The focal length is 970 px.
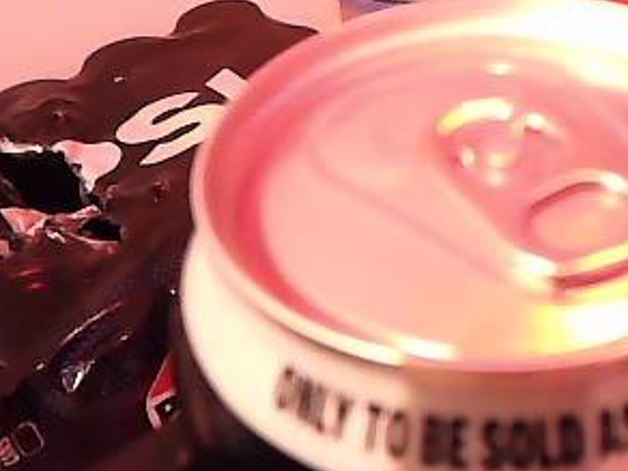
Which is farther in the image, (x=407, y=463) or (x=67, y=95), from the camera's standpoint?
(x=67, y=95)

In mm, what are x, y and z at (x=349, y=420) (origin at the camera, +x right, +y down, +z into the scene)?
(3, 13, 72)

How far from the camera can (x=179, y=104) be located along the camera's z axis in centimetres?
55.8

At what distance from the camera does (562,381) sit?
6.7cm

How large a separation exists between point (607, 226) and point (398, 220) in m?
0.017

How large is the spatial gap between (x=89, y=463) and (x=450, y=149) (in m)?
0.367

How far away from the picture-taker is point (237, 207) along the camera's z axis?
0.276 ft

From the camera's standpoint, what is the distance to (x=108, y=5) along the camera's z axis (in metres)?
0.661

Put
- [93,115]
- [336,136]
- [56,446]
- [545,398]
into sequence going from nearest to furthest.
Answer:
[545,398] < [336,136] < [56,446] < [93,115]

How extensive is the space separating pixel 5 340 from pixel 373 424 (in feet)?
1.231

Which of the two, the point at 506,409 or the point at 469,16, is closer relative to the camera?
the point at 506,409

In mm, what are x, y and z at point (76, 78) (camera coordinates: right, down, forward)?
(-140, -94, 610)

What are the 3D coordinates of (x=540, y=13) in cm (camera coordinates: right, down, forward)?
(2.3, -2.3, 9.8)

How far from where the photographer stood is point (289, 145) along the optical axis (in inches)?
3.52

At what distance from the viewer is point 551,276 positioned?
7.3 cm

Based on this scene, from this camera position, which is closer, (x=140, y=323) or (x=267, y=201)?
(x=267, y=201)

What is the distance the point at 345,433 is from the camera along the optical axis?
0.237 feet

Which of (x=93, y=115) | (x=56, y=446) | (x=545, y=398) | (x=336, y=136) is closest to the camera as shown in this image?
(x=545, y=398)

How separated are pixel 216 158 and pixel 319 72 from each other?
0.015 meters

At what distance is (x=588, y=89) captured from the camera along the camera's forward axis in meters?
0.089

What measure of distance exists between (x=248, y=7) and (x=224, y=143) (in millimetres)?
580

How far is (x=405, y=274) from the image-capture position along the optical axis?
0.075 metres
